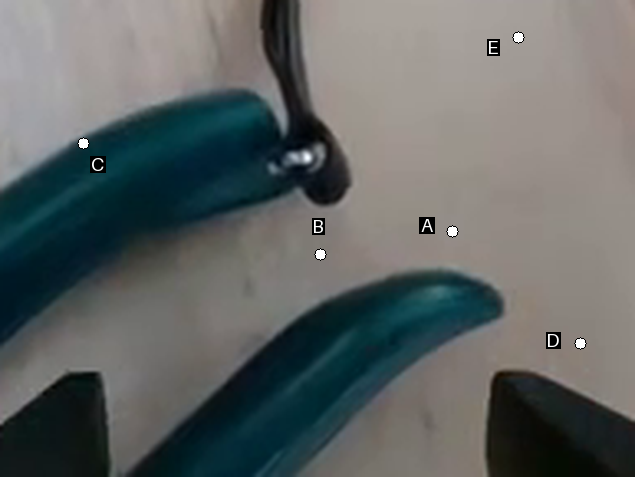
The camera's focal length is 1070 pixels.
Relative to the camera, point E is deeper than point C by 22 mm.
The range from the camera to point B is 134 mm.
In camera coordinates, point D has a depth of 135 mm.
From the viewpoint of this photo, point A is 137 mm away.
